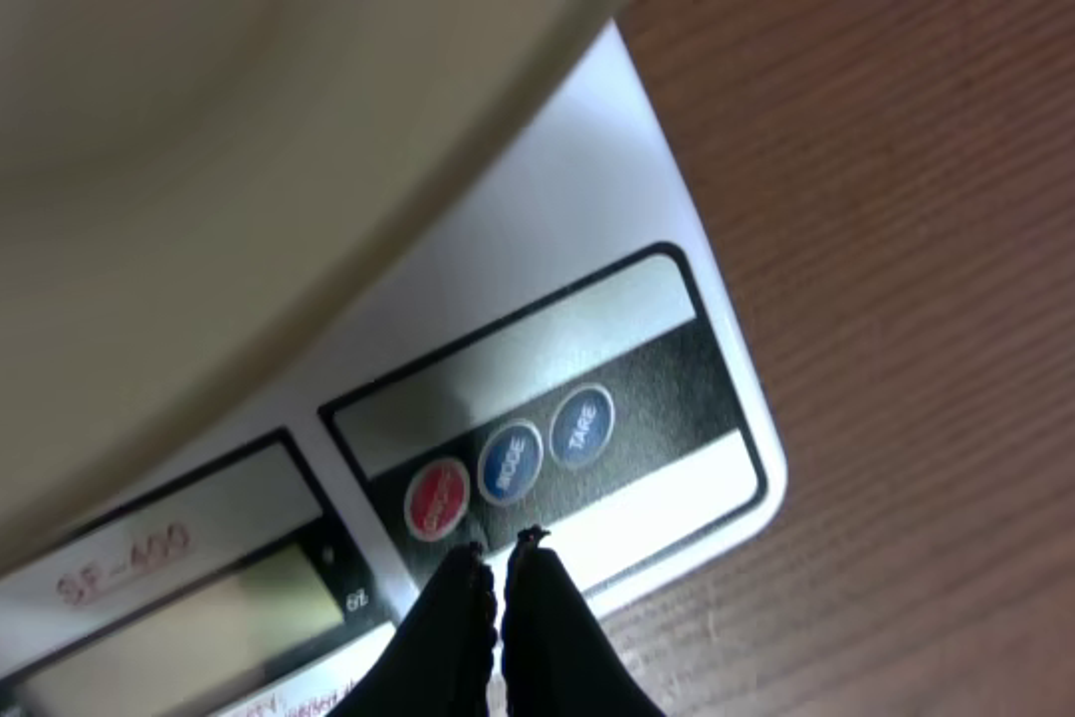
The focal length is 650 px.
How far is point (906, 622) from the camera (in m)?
0.147
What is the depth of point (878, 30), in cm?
13.5
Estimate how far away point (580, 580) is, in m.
0.121
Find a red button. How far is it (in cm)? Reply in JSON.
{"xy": [436, 494], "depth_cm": 11.3}
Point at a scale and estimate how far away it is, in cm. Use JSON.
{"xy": [526, 391], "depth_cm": 11.2}
